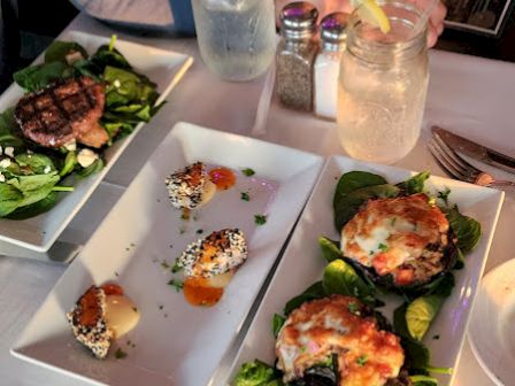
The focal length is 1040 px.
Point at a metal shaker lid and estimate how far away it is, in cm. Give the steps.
Pixel: (333, 28)
Edges: (325, 40), (344, 13)
Size in pixels = sqrt((344 - 325)^2 + (40 - 13)^2) = 33 px
Real size ≈ 2.8 cm
Depth = focal length * real size / size in pixels = 1040 * 2.8 / 33 = 88.2 cm
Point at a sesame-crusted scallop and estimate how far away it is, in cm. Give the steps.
Pixel: (212, 265)
Edges: (187, 301), (236, 229)
Size in pixels = sqrt((236 - 187)^2 + (301 - 229)^2) = 87 px
Real size ≈ 6.9 cm
Depth = focal length * real size / size in pixels = 1040 * 6.9 / 87 = 82.5 cm
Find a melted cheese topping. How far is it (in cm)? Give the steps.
Pixel: (394, 234)
Edges: (341, 248), (447, 222)
Size in pixels = sqrt((447 - 341)^2 + (248 - 222)^2) = 109 px
Real size ≈ 8.1 cm
Depth = focal length * real size / size in pixels = 1040 * 8.1 / 109 = 77.3 cm
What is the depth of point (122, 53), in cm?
102.4
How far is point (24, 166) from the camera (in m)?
0.884
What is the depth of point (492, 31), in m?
1.137
